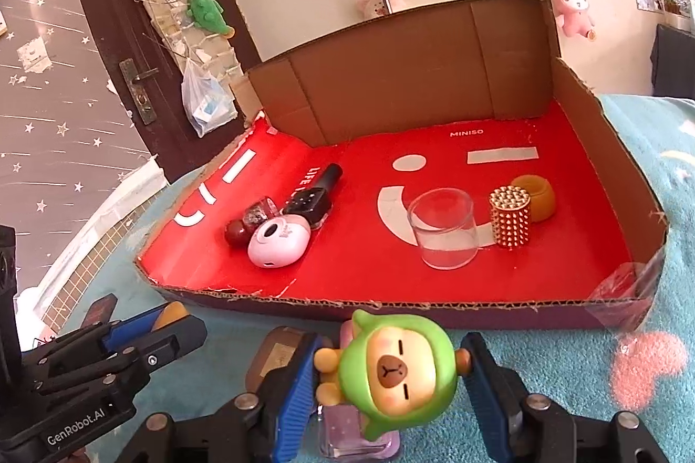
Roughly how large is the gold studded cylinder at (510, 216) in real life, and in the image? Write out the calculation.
Physical size ≈ 3.8 cm
Edges: (510, 185), (510, 248)
Size in the image = 248 − 185 = 63 px
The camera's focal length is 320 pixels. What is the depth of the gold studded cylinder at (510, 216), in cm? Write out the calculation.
Depth = focal length × physical size ÷ size in the image = 320 × 3.8 ÷ 63 = 19.3 cm
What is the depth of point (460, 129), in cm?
32.2
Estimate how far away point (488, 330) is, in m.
0.16
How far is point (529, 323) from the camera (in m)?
0.14
